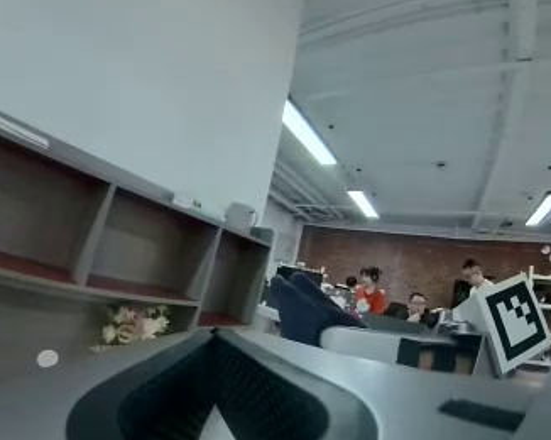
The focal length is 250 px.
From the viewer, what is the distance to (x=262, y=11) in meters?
0.97

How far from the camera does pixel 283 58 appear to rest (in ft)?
3.67

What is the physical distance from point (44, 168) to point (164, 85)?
402mm

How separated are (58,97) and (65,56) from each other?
0.10 m

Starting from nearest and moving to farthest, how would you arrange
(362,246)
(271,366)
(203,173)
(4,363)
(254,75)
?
(271,366), (4,363), (203,173), (254,75), (362,246)

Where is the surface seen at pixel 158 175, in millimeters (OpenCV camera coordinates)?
(-315, -121, 629)

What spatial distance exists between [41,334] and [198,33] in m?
0.98

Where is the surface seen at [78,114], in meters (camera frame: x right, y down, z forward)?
(-0.432, -0.238, 0.428)

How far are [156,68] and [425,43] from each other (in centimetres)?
168.6

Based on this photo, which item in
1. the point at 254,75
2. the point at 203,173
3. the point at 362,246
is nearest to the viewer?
the point at 203,173

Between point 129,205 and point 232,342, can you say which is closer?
point 232,342

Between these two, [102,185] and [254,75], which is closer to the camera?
[102,185]

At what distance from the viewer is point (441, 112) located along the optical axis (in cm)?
194.2

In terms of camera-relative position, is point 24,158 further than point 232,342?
Yes

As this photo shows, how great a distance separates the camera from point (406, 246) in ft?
15.46

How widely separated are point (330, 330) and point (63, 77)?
0.67 m

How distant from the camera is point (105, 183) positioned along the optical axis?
16.40 inches

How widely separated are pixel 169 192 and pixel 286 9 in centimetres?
121.3

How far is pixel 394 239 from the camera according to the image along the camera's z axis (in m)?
4.82

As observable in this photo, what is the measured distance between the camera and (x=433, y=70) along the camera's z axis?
5.128 ft

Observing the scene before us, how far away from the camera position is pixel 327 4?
4.079 ft

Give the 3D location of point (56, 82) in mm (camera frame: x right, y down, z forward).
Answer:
(-461, -302, 372)

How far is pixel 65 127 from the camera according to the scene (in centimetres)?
40.7
